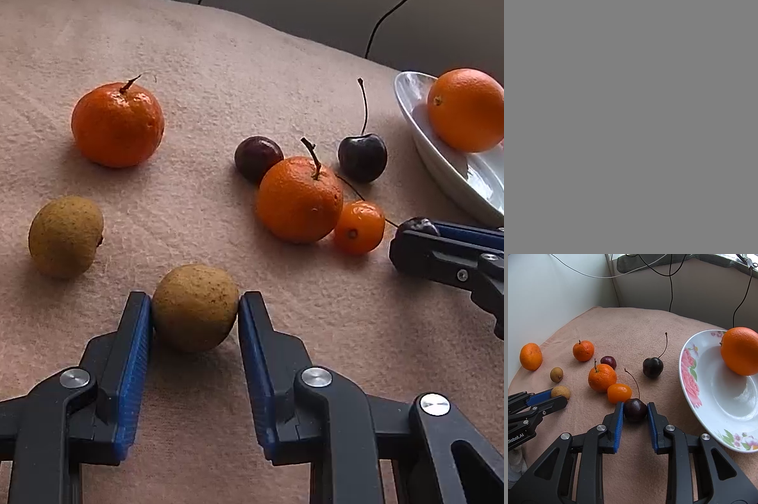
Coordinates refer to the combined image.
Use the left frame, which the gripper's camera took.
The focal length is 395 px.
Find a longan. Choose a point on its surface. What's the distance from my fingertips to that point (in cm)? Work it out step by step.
Where the fingertips would meet: pixel (194, 305), depth: about 13.1 cm
Longan: pixel (195, 307), depth: about 10.9 cm
Forward = object depth - fingertip depth = 10.9 - 13.1 = -2.2 cm
Right of the fingertips: about 0.0 cm
Down from the fingertips: about -0.5 cm
Distance = sqrt(forward^2 + right^2 + down^2) = sqrt((-2.2)^2 + 0.0^2 + (-0.5)^2) = 2.3 cm
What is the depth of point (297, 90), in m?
0.26
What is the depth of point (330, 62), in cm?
31.1
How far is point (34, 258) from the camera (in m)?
0.12
